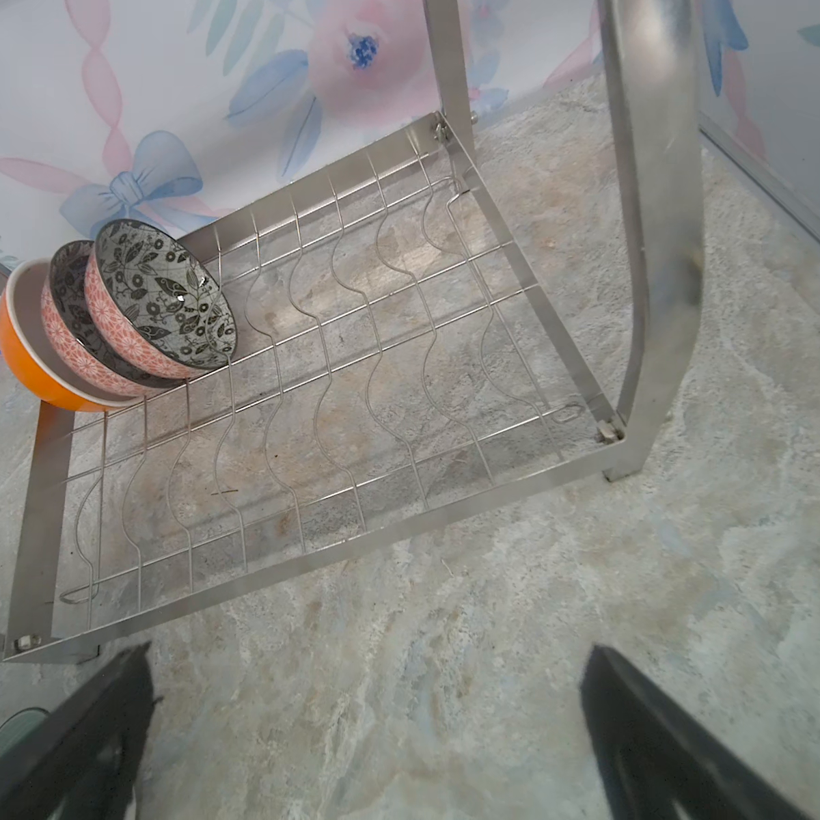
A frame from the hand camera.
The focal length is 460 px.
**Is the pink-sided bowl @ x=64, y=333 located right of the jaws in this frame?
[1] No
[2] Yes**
1

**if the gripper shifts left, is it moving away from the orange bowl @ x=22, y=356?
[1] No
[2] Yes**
1

